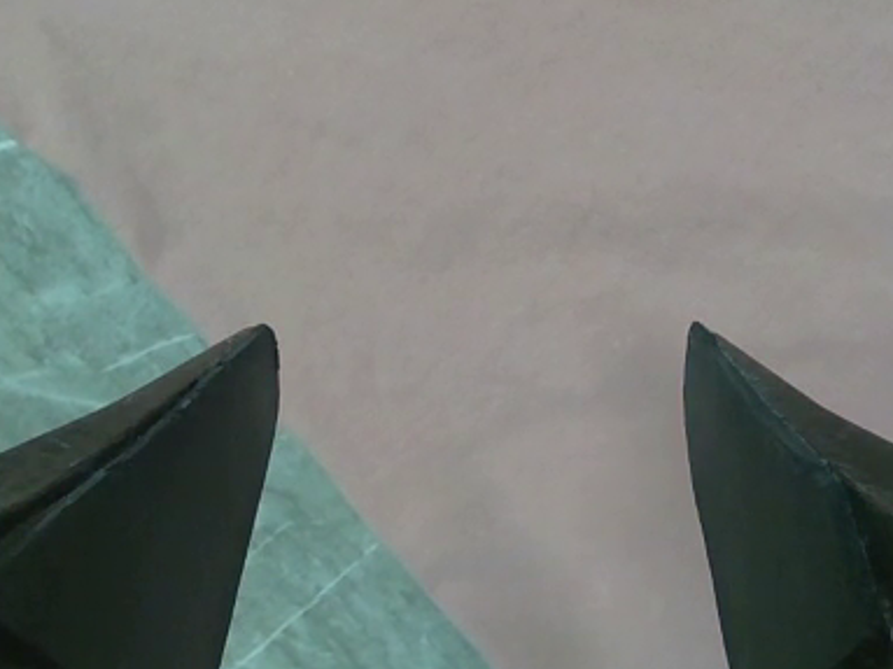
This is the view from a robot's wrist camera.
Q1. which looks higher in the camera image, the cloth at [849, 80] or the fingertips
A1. the cloth at [849, 80]

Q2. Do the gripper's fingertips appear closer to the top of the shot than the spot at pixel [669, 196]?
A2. no

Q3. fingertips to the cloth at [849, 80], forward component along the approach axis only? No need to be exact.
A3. about 0.12 m

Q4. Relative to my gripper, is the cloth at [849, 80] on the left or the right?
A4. right

